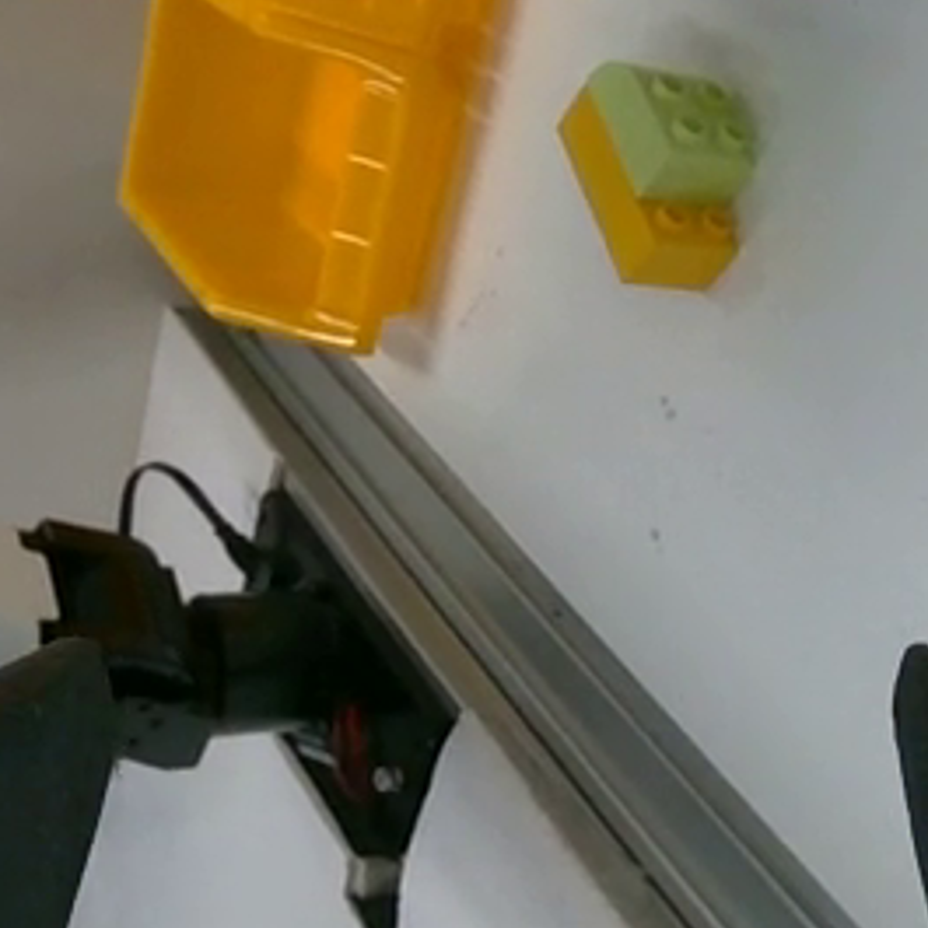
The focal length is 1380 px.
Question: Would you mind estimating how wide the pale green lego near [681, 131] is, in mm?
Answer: 44 millimeters

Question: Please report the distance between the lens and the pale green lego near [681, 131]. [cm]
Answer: 38.3 centimeters

